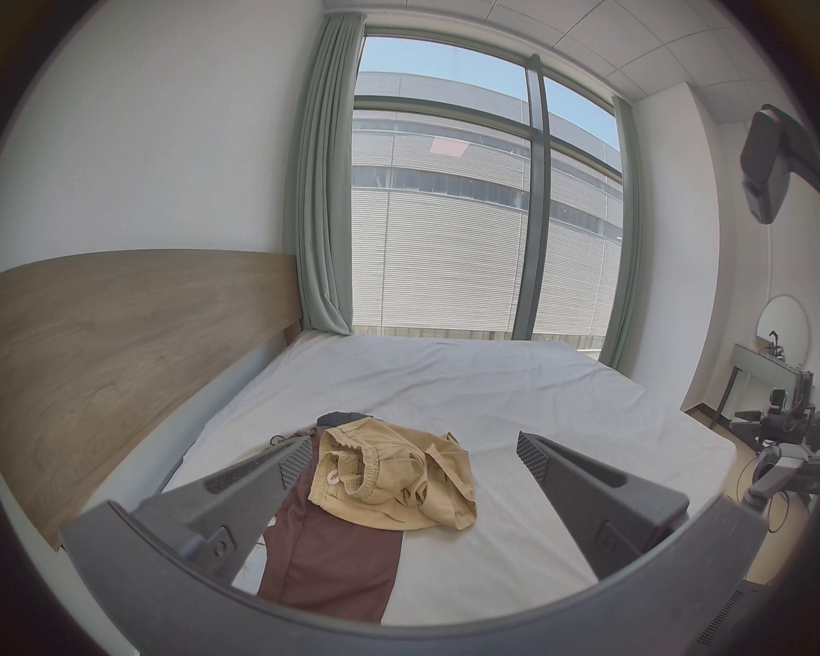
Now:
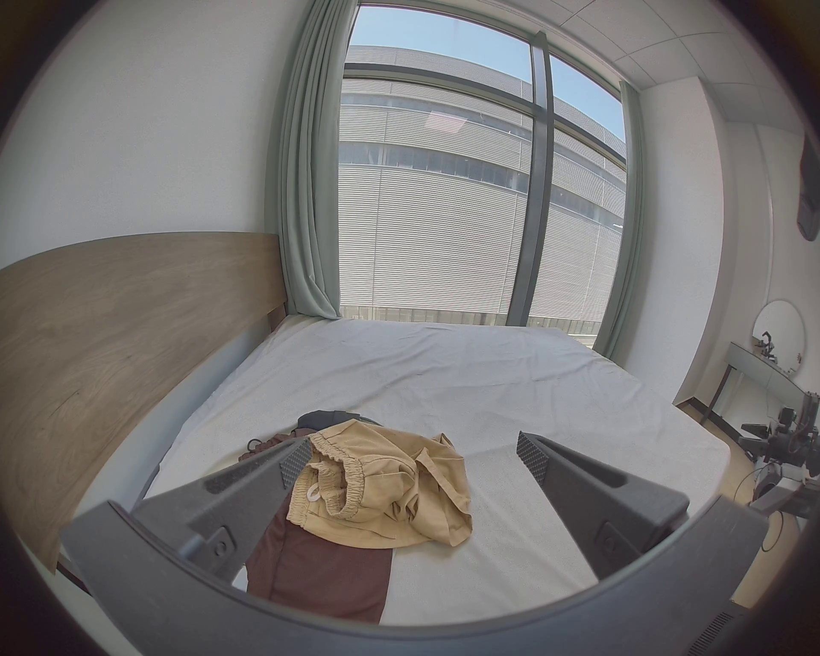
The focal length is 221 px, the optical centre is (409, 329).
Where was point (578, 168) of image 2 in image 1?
[581, 184]
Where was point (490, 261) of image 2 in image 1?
[496, 278]
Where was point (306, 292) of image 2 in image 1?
[321, 309]
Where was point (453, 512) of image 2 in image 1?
[459, 500]
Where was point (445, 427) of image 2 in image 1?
[451, 428]
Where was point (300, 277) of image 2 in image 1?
[316, 295]
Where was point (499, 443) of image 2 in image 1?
[502, 443]
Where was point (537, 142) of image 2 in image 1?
[535, 162]
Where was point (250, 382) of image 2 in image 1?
[270, 388]
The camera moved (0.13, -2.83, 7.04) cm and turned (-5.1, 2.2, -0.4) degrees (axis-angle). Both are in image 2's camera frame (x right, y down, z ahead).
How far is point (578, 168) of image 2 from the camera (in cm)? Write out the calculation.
In image 1: (581, 184)
Lens distortion: too large to triangulate
Depth by eye ~ 122.0 cm
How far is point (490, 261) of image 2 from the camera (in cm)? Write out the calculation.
In image 1: (496, 278)
Lens distortion: small
Without the rotation = (496, 278) rotated by (5.1, -2.2, 0.4) degrees = (489, 258)
Disparity in y = 258 - 261 = -3 px, too small to triangulate
Depth by eye ~ 147.5 cm
